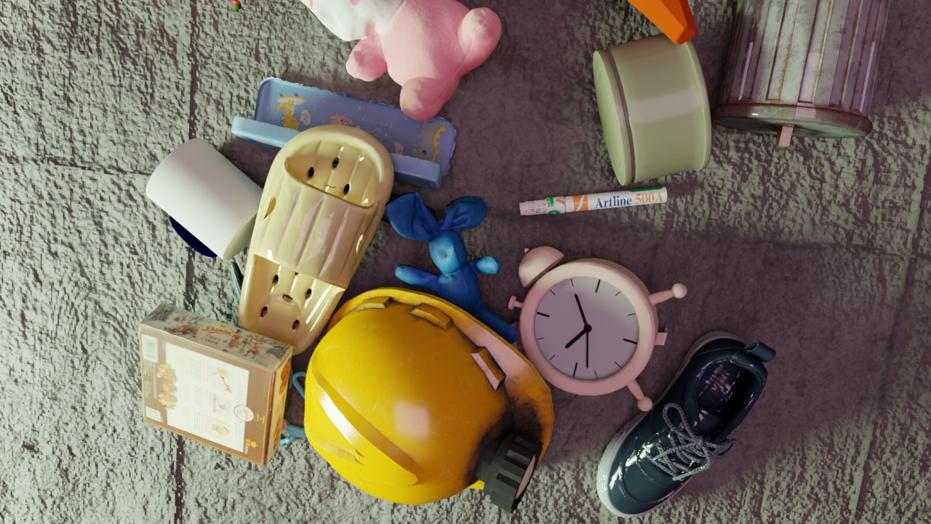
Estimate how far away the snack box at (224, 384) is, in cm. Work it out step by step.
Edges: (139, 357), (284, 409)
True span parallel to the image plane ≈ 15.9 cm
Span in pixels = √((284 - 139)² + (409 - 357)²) = 154 px
Focal length ≈ 670 px
Depth = focal length × true span / span in pixels = 670 × 15.9 / 154 = 69.2 cm
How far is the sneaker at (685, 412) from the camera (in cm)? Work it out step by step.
Edges: (761, 341), (612, 513)
True span parallel to the image plane ≈ 22.8 cm
Span in pixels = √((761 - 612)² + (513 - 341)²) = 228 px
Depth = focal length × true span / span in pixels = 670 × 22.8 / 228 = 67.0 cm
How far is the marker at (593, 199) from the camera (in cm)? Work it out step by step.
Edges: (519, 208), (667, 193)
True span parallel to the image plane ≈ 15.1 cm
Span in pixels = √((667 - 519)² + (208 - 193)²) = 149 px
Depth = focal length × true span / span in pixels = 670 × 15.1 / 149 = 67.9 cm
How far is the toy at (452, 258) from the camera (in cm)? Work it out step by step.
Edges: (473, 196), (509, 343)
True span parallel to the image plane ≈ 14.8 cm
Span in pixels = √((509 - 473)² + (343 - 196)²) = 151 px
Depth = focal length × true span / span in pixels = 670 × 14.8 / 151 = 65.7 cm
